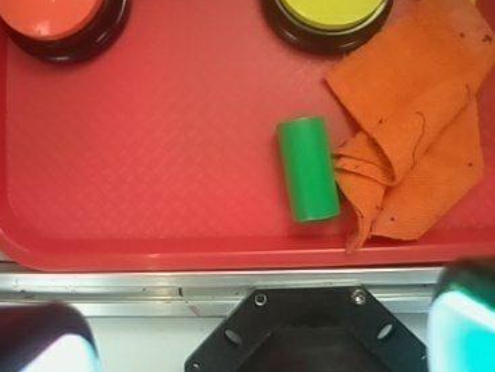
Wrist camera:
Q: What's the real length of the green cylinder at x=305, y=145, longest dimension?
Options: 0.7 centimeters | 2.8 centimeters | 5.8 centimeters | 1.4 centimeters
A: 5.8 centimeters
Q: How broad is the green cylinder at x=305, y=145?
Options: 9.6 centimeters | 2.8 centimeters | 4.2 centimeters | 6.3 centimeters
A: 2.8 centimeters
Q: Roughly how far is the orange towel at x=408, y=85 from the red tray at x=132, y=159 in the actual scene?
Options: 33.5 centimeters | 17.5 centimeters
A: 17.5 centimeters
